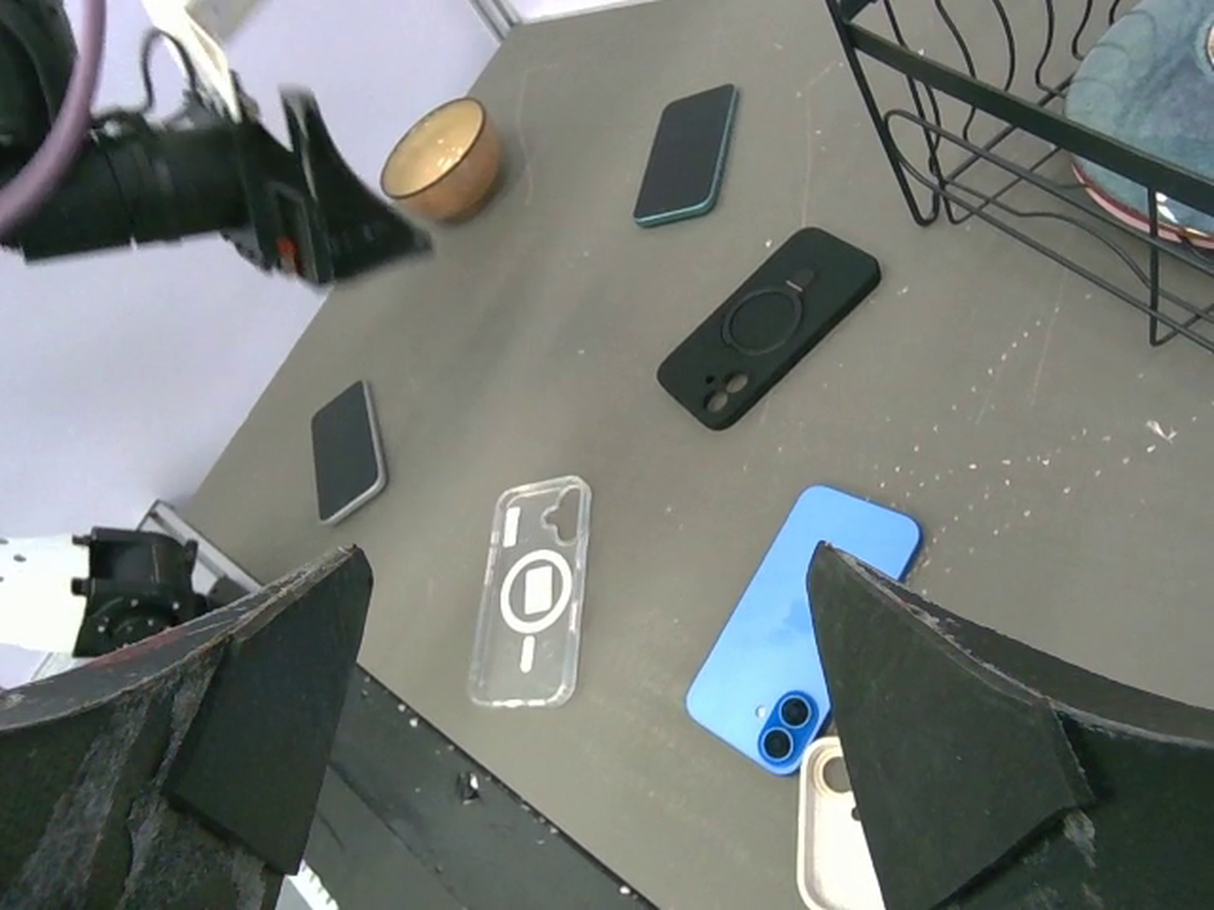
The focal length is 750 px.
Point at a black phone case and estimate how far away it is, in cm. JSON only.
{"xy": [816, 279], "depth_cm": 48.1}
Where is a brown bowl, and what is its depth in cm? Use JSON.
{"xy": [441, 171], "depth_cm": 75.3}
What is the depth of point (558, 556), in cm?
49.5
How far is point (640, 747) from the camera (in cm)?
40.5
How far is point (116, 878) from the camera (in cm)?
7.2
